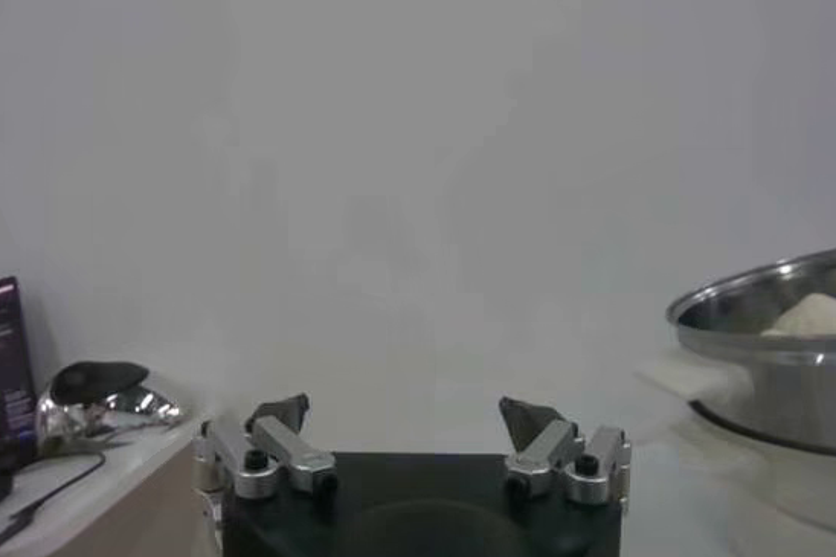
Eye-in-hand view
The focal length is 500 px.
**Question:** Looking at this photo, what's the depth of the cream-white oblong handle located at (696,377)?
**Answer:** I'd say 35 centimeters.

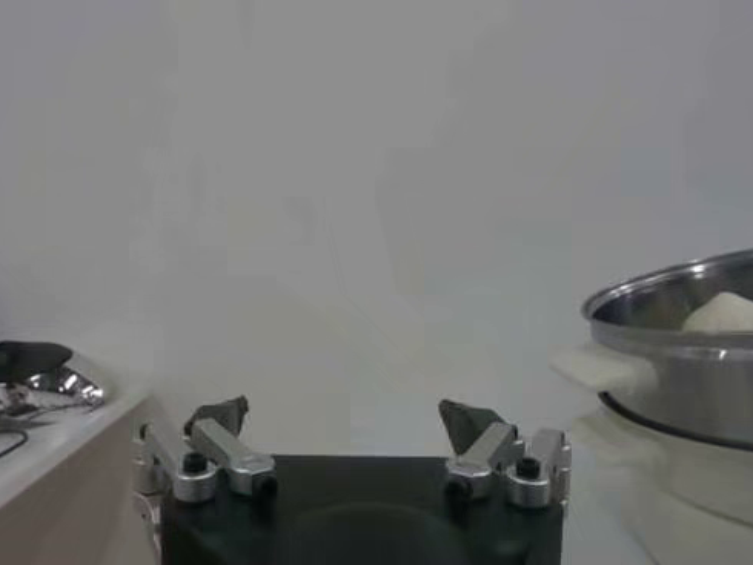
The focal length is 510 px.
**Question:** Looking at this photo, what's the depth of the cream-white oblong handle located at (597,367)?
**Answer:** I'd say 37 centimeters.

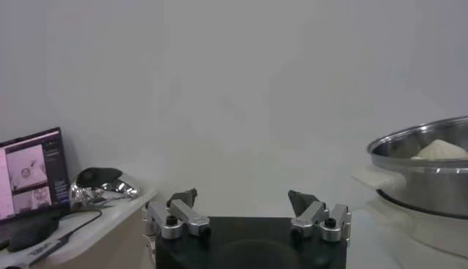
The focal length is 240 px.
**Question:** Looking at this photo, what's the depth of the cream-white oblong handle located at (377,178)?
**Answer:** I'd say 36 centimeters.

